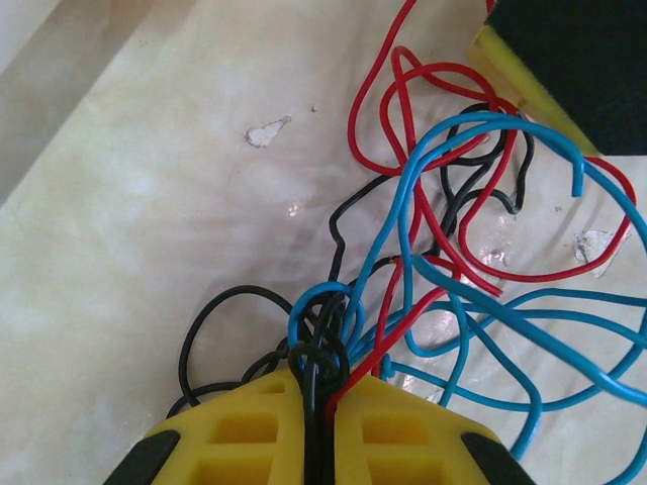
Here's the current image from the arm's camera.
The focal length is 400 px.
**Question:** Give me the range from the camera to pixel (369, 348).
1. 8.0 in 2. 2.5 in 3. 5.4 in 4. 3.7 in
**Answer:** 4.

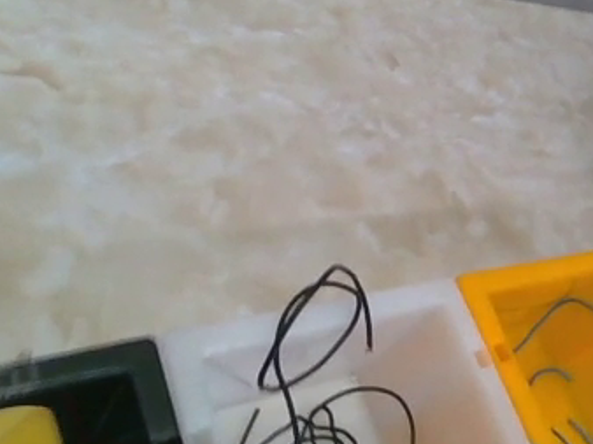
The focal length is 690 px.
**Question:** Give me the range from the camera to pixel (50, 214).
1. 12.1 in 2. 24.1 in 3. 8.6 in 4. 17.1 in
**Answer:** 1.

